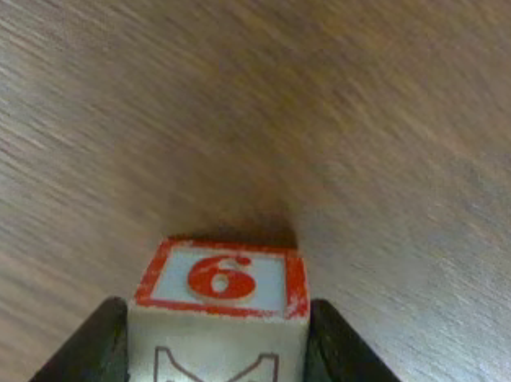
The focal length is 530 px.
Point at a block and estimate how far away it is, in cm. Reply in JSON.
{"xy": [221, 304], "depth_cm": 8.5}
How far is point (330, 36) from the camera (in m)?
0.101
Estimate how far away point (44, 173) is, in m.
0.113
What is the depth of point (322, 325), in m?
0.081
